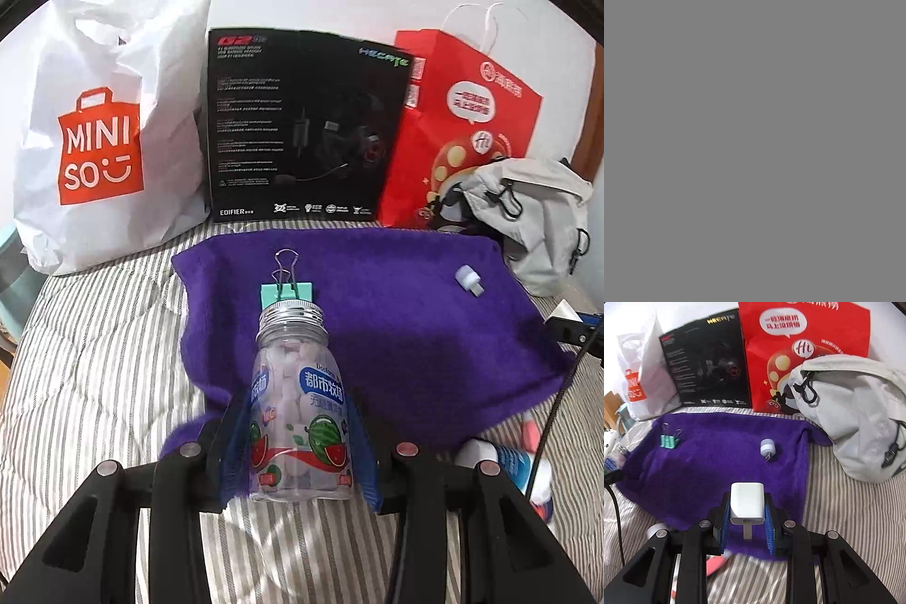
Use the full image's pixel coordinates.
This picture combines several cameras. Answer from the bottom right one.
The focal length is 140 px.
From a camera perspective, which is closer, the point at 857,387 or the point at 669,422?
the point at 857,387

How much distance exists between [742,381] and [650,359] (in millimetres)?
244

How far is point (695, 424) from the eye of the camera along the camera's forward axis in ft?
0.924

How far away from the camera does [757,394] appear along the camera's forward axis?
282mm

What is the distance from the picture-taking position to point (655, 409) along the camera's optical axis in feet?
1.085

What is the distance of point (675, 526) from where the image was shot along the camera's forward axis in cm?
13.7

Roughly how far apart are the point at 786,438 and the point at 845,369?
0.482 ft

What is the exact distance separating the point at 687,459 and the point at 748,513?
7.54 inches

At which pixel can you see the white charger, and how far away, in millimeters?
(747, 503), 98 millimeters

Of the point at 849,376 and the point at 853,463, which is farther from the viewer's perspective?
the point at 853,463

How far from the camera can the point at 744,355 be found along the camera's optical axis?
0.230 m

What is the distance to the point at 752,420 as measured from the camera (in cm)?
25.0

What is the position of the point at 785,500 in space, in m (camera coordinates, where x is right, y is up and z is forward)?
(0.042, -0.063, 0.182)

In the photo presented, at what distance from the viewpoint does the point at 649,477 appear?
0.725 feet

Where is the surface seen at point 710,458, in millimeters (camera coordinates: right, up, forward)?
(-77, -10, 238)

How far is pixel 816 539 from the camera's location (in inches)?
2.49

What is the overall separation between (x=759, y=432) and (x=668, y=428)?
0.707 ft

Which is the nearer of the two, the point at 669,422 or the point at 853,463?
the point at 853,463
